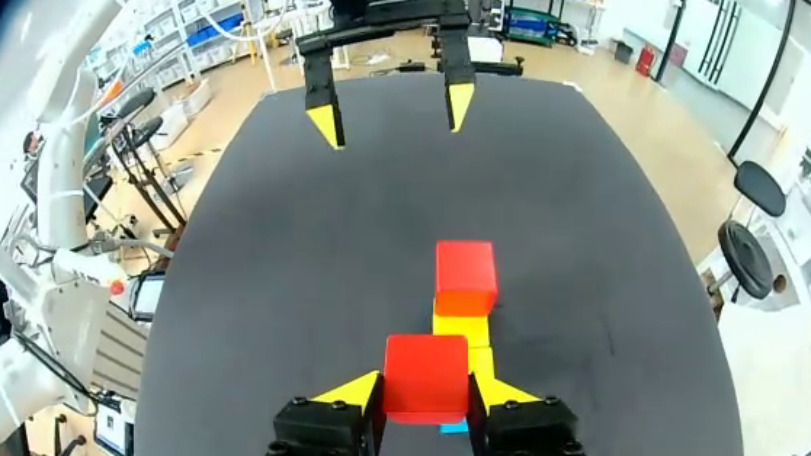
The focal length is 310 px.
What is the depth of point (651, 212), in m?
0.343
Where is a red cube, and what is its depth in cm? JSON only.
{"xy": [467, 288], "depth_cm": 14.5}
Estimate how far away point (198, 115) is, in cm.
201.4
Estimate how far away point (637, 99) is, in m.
2.302
